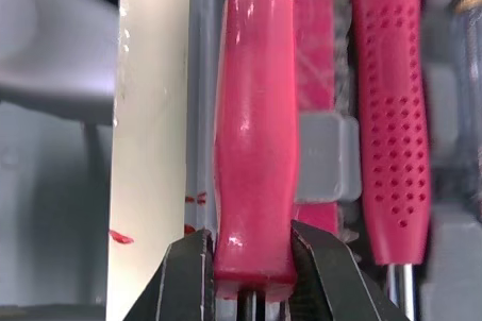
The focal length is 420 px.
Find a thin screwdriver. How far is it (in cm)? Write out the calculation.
Position in the image: (255, 113)
Edges: (218, 225), (289, 225)
Span in the image = 289 - 218 = 71 px
True span ~ 1.5 cm
Distance from the camera = focal length * true span / span in the image = 420 * 1.5 / 71 = 8.9 cm
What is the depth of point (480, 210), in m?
0.13
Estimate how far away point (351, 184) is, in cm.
13.6
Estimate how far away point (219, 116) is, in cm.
9.7
